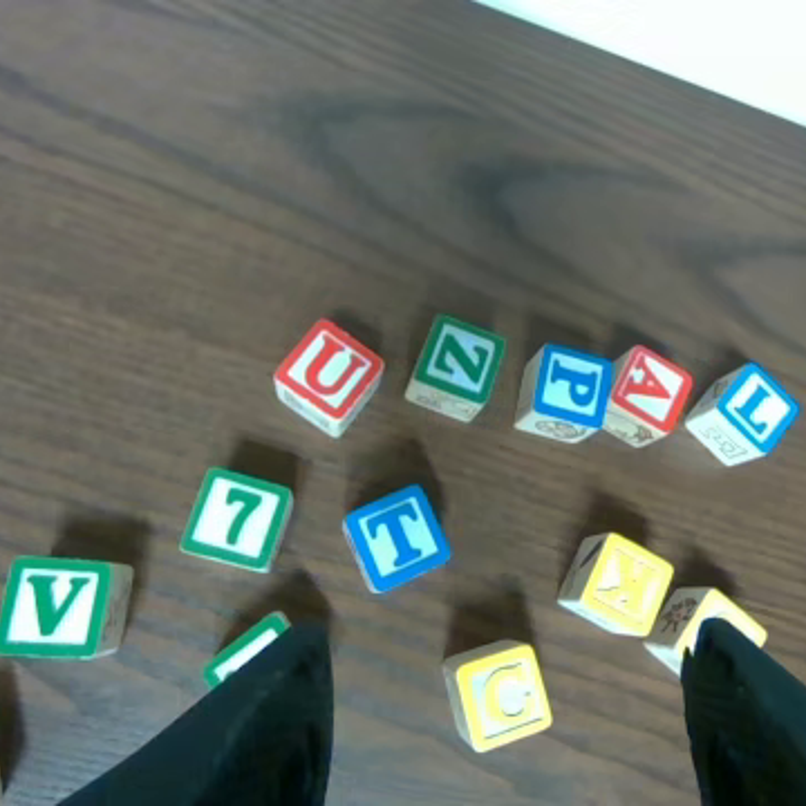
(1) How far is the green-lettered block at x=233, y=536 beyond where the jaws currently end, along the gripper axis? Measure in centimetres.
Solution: 13
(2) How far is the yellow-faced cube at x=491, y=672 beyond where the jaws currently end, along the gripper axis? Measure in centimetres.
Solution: 12
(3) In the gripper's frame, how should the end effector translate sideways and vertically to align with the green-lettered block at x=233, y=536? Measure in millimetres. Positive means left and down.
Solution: (92, 77)
